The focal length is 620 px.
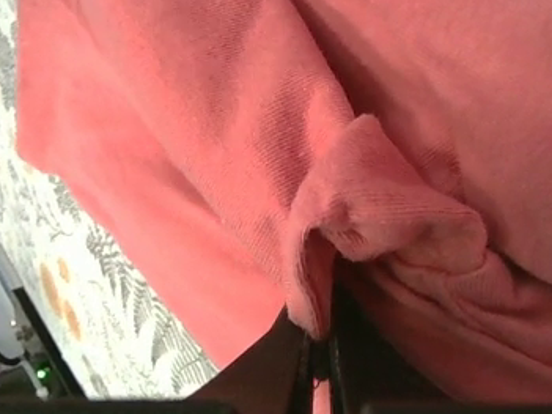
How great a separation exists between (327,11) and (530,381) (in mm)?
81

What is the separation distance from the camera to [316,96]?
0.402 ft

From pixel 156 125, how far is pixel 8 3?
0.236m

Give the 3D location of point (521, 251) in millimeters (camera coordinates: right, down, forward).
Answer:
(41, 7, 100)

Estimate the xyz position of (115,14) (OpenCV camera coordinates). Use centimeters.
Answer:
(-3.9, -4.7, 15.4)

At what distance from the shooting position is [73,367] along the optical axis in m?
0.451

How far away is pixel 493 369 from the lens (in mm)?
107

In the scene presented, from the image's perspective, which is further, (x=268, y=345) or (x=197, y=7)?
(x=197, y=7)

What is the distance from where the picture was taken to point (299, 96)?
0.409 ft

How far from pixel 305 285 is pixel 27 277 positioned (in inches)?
17.08

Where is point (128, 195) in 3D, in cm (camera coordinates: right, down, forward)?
(-5.1, -0.4, 21.8)

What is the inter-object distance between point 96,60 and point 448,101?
0.448ft

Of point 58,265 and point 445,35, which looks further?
point 58,265

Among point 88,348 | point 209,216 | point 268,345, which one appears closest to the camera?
point 268,345

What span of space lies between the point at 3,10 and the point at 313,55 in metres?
0.288

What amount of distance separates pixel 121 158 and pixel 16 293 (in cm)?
38.3

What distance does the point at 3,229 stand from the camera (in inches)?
20.82

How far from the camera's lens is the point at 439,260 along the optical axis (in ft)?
0.354

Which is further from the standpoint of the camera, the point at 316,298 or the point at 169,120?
the point at 169,120

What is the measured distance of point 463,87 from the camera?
4.05 inches

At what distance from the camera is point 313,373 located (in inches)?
4.10

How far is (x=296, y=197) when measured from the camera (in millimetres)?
116

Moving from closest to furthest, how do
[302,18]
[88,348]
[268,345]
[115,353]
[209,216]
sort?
1. [268,345]
2. [302,18]
3. [209,216]
4. [115,353]
5. [88,348]
